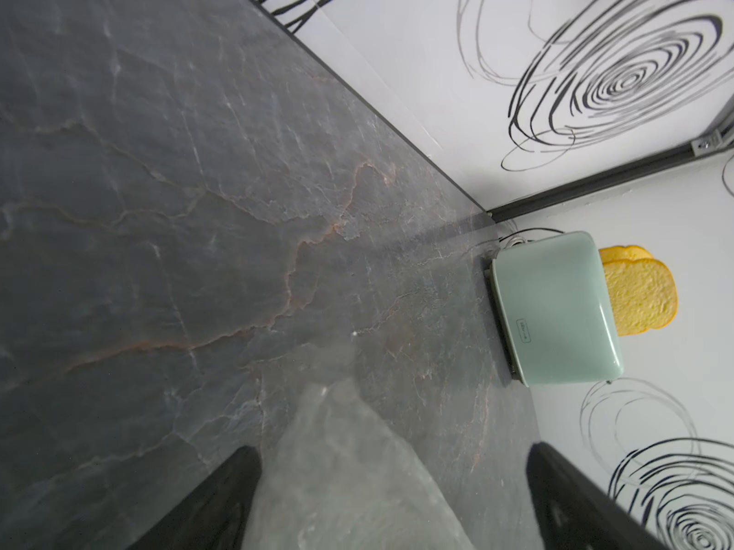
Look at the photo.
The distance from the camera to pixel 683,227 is 0.527 m.
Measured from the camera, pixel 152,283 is 0.109 m away.
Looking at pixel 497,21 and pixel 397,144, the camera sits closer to pixel 497,21.
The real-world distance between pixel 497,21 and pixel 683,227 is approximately 0.574 m.
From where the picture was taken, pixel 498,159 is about 0.457 m away.
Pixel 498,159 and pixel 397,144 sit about 0.226 m from each other.
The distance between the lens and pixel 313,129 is 0.199 m.
